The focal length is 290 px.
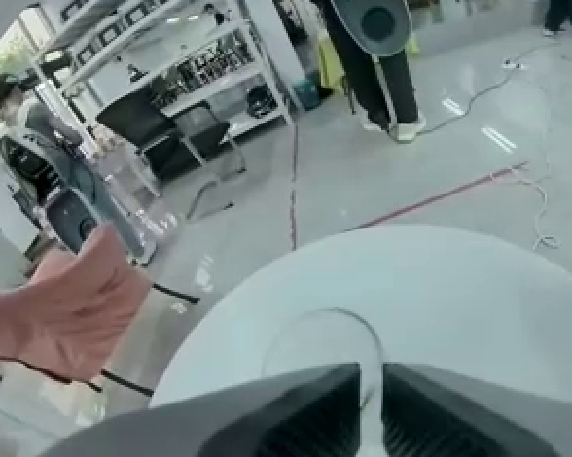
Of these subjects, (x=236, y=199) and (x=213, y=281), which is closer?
(x=213, y=281)

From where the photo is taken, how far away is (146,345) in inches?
39.41

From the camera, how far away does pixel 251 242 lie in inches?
43.83

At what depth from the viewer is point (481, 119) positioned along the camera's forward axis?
971 mm

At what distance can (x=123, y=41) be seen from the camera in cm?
154.0

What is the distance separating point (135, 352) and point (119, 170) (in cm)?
134.7

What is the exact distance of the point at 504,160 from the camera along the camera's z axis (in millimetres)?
777

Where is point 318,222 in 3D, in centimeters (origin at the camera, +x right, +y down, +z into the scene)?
(10.9, -2.0, 101.8)

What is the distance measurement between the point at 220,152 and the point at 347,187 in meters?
1.21

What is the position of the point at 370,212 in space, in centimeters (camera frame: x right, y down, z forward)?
(27.1, -5.1, 92.2)

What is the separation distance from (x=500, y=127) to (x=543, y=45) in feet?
3.45

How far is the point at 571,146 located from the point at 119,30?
2268mm

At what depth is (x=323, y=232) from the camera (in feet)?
3.18

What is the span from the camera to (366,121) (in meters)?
1.30

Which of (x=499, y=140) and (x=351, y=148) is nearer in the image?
(x=499, y=140)

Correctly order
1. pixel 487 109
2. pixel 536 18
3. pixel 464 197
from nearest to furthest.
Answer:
pixel 464 197
pixel 487 109
pixel 536 18

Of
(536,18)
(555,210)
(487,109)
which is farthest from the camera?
(536,18)

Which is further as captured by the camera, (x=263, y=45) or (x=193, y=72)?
(x=193, y=72)

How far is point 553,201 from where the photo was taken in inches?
23.48

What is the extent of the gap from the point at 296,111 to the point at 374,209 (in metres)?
1.21

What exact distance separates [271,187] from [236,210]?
0.19m

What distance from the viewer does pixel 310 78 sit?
1847 mm

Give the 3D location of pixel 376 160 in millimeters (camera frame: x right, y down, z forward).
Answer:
(349, -273, 1103)
